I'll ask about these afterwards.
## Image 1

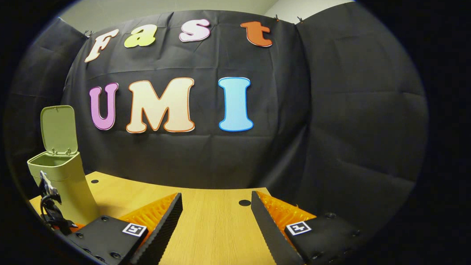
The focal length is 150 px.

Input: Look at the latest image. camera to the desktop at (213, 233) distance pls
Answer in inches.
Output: Along the camera's viewing axis, the desktop at (213, 233) is 14.2 inches out.
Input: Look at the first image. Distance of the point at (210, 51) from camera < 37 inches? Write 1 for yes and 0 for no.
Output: 1
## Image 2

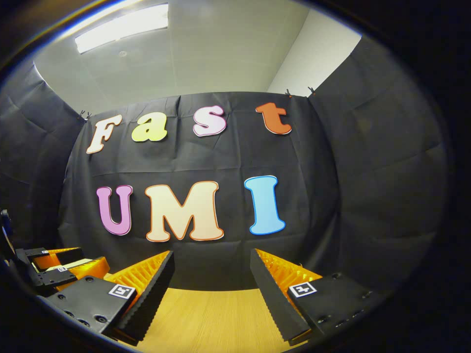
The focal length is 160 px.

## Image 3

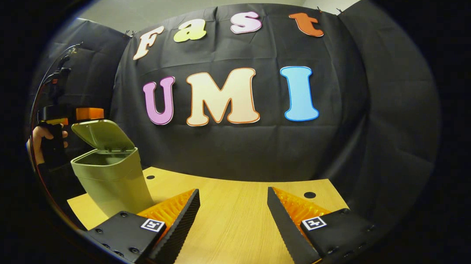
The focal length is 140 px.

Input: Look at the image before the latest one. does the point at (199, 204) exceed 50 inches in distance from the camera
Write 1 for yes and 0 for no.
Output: 0
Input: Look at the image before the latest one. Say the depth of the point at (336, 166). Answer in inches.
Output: The depth of the point at (336, 166) is 32.4 inches.
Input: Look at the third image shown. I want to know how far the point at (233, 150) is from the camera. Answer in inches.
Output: The range from the camera to the point at (233, 150) is 28.0 inches.
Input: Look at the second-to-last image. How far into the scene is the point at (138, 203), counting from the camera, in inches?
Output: The camera sees the point at (138, 203) at a depth of 25.9 inches.
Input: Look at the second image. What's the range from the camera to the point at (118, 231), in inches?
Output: From where the picture was taken, the point at (118, 231) is about 23.0 inches away.
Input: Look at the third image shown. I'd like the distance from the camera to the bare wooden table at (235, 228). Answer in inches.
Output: The camera depth at the bare wooden table at (235, 228) is 13.8 inches.
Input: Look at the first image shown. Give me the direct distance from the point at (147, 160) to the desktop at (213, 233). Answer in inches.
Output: The segment joining the point at (147, 160) and the desktop at (213, 233) has a length of 21.5 inches.
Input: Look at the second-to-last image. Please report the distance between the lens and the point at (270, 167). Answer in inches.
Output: The point at (270, 167) is at a depth of 31.0 inches.
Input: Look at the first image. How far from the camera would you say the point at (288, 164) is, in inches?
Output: The distance between the lens and the point at (288, 164) is 30.9 inches.
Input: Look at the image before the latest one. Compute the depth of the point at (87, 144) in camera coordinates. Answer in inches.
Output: The point at (87, 144) has a depth from the camera of 27.8 inches.
